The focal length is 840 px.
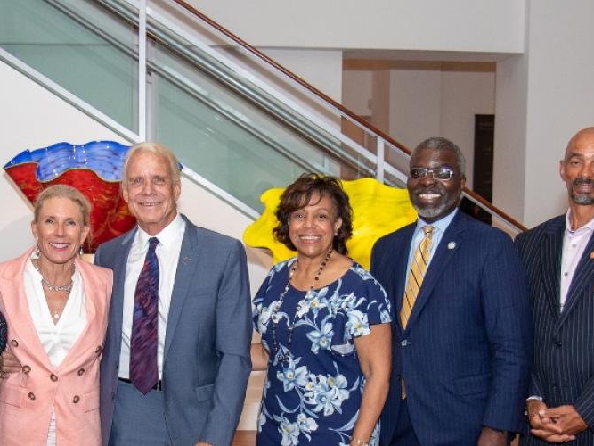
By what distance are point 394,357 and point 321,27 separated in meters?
5.18

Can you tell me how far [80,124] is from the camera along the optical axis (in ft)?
15.5

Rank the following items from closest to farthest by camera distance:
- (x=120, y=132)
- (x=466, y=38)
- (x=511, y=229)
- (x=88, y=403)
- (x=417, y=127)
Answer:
(x=88, y=403)
(x=120, y=132)
(x=511, y=229)
(x=466, y=38)
(x=417, y=127)

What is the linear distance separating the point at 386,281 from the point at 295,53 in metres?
5.02

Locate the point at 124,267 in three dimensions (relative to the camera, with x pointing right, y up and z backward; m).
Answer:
(-0.53, -0.14, -2.55)

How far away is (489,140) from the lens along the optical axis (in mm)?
10107

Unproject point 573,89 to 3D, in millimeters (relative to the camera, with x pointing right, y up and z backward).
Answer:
(2391, 1161, -7657)

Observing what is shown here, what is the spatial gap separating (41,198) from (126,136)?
2417 millimetres

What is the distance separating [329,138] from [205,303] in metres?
2.87

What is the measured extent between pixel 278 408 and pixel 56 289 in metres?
0.75

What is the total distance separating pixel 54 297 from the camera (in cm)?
240

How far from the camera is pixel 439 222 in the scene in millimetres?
2670

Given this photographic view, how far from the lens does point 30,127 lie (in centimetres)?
467

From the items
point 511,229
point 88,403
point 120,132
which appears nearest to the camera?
point 88,403

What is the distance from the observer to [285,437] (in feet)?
8.17

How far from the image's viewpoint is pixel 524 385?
2.50 meters

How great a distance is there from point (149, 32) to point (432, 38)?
333cm

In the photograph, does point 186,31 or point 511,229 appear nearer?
point 186,31

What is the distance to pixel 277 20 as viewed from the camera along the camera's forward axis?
286 inches

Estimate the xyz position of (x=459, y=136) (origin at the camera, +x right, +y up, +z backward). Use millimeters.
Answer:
(1884, 1016, -10115)

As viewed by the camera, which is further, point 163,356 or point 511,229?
point 511,229

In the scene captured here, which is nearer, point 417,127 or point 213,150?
point 213,150

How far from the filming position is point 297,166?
5146 millimetres
